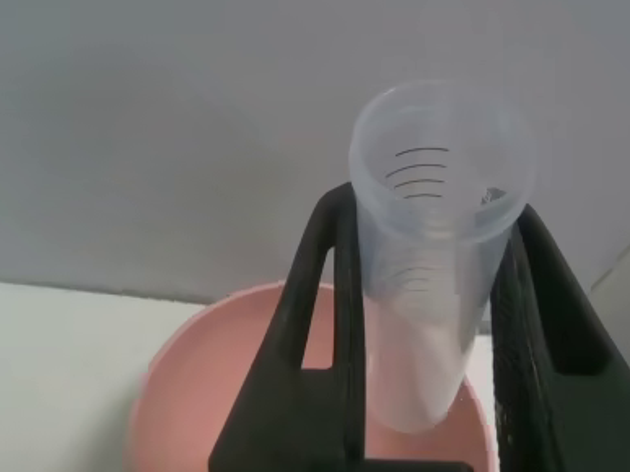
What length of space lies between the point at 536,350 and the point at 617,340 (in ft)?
1.272

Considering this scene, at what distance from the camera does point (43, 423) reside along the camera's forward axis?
0.268m

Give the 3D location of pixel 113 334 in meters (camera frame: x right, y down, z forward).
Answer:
(-0.110, 0.054, 0.307)

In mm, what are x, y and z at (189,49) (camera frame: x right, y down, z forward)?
(-49, -75, 218)

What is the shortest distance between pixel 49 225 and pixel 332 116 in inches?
6.20

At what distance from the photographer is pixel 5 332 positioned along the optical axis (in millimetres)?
296

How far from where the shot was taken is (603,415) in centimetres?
6.8

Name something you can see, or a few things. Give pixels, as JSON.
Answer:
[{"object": "clear marked test tube", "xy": [435, 240]}]

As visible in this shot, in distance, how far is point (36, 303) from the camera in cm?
31.1

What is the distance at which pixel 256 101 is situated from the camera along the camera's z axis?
0.772ft

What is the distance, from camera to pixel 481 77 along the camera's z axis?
22.8cm

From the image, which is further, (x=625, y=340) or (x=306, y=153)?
(x=625, y=340)

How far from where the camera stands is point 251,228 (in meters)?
0.291

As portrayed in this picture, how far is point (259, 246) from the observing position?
30.2 centimetres

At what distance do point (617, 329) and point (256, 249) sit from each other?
0.287 metres

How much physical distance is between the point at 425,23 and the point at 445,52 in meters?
0.016

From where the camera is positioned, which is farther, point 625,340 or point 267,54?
point 625,340
